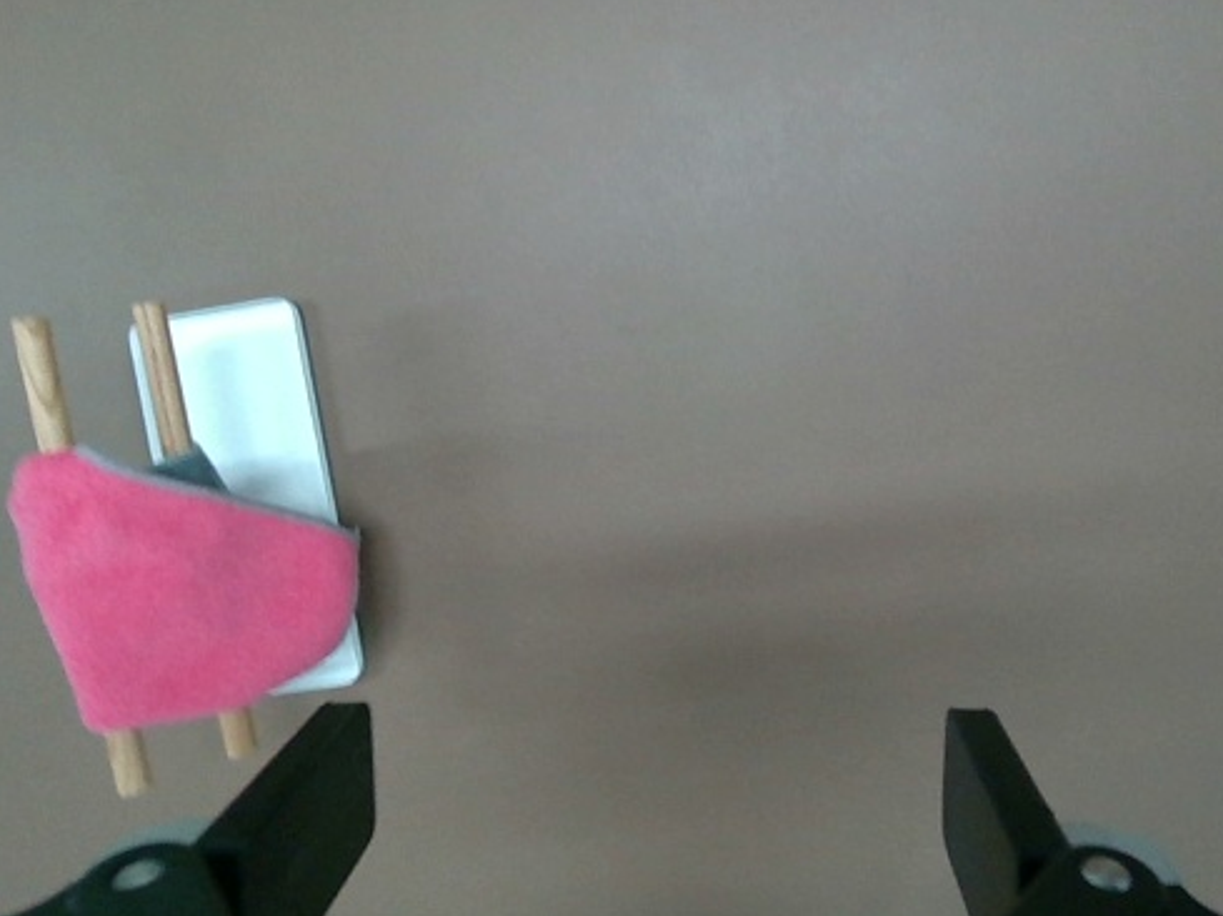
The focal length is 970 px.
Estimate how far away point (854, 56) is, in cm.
54.7
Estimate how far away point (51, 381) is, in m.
0.46
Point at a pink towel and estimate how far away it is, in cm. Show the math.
Pixel: (186, 596)
Endpoints: (128, 727), (200, 488)
Span in pixels = sqrt((200 - 128)^2 + (727 - 488)^2) = 250 px
True span: about 12.2 cm
Depth = focal length * true span / span in pixels = 970 * 12.2 / 250 = 47.3 cm
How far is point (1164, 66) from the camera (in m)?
0.54
